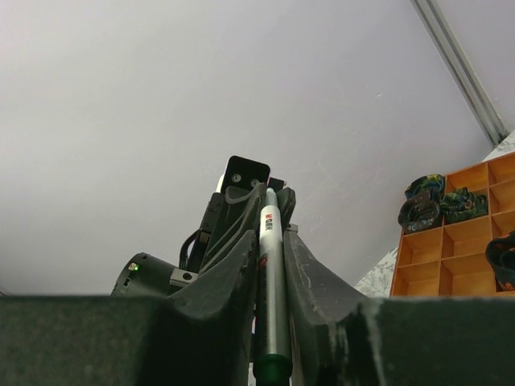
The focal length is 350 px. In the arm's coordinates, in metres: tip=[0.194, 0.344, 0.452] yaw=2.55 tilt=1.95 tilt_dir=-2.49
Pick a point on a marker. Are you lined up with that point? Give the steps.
Marker: pixel (273, 366)
Going straight down, the gripper lands at: (271, 239)
Error right in the picture: about 0.001 m
Error up in the picture: about -0.066 m
Picture right, in the arm's axes = (cos(yaw), sin(yaw)) = (cos(2.55), sin(2.55)) = (-0.830, 0.558)
Picture up, in the arm's axes = (-sin(yaw), cos(yaw)) = (-0.558, -0.830)
Move = error right * picture right + error up * picture up = 0.001 * (-0.830, 0.558) + (-0.066) * (-0.558, -0.830) = (0.036, 0.055) m
Target = tip + move = (0.194, 0.344) + (0.036, 0.055) = (0.230, 0.399) m
Distance to move = sqrt(0.036^2 + 0.055^2) = 0.066 m
Lined up (within 0.02 m)? 0.066 >= 0.02, so no
